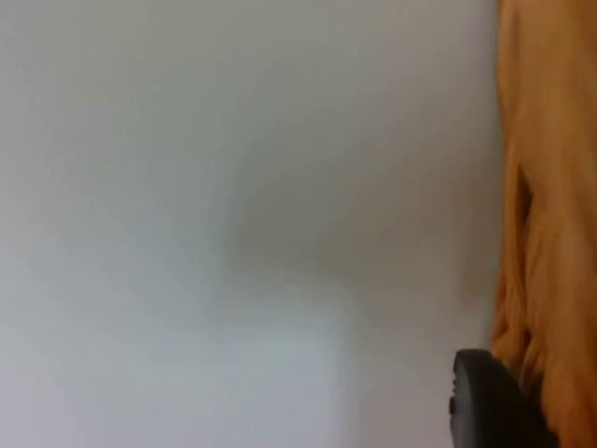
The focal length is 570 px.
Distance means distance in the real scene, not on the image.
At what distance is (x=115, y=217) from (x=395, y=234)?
0.067 m

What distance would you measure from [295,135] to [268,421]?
0.262 ft

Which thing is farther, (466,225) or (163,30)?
(466,225)

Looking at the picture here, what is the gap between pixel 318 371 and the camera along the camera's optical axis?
0.156 meters

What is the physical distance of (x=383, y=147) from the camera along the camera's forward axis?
5.30 inches

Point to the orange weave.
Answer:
(546, 215)

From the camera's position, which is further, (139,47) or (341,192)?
(341,192)

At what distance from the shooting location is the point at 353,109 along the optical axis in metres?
0.129

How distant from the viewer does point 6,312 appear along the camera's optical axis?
127mm

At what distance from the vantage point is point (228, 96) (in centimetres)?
12.1

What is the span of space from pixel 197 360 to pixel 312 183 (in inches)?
2.11

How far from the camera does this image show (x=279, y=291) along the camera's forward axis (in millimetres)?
143

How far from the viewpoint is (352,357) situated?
157mm

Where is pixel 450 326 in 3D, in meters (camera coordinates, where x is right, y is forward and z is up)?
(0.042, 0.161, -0.026)

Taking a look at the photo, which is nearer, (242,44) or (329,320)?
(242,44)

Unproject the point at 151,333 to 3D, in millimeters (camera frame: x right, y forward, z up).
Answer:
(-36, 138, -24)

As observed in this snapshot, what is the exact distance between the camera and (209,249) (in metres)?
0.134

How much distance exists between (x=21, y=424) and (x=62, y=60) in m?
0.087
